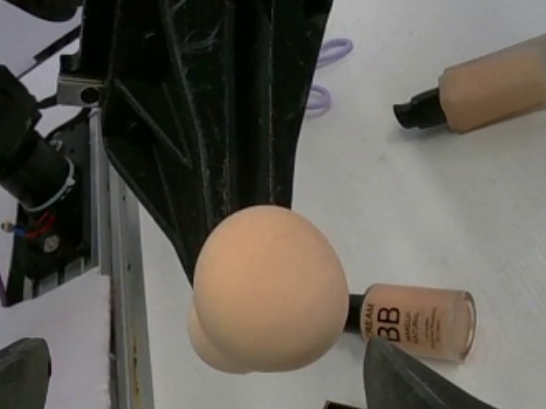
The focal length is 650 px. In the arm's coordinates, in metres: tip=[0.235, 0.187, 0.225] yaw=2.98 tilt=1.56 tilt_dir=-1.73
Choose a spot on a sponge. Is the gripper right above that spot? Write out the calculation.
Sponge: pixel (265, 287)
Where the gripper would land: (219, 364)
Gap right in the picture ≈ 0.020 m
Gap up in the picture ≈ 0.005 m
Picture right, in the arm's axes = (cos(yaw), sin(yaw)) = (cos(2.98), sin(2.98)) = (-0.987, 0.161)
Picture up, in the arm's axes = (-sin(yaw), cos(yaw)) = (-0.161, -0.987)
Move = gap right × picture right + gap up × picture up = 0.020 × (-0.987, 0.161) + 0.005 × (-0.161, -0.987) = (-0.021, -0.002) m
New position = tip + move = (0.235, 0.187) + (-0.021, -0.002) = (0.214, 0.185) m
Length of the move = √((-0.021)² + (-0.002)²) = 0.021 m
Lined up (within 0.02 m)? 0.021 ≥ 0.02, so no
